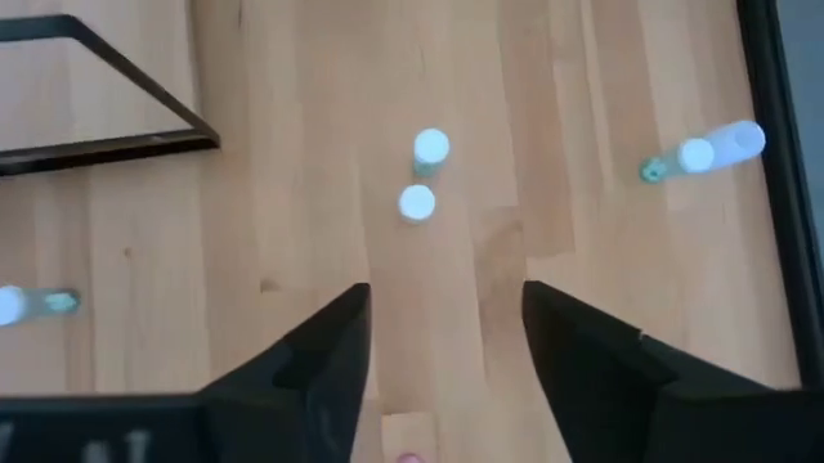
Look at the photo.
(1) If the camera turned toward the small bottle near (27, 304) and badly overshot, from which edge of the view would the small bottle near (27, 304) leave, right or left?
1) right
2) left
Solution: 1)
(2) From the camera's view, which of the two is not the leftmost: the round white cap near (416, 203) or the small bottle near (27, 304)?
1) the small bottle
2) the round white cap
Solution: 2)
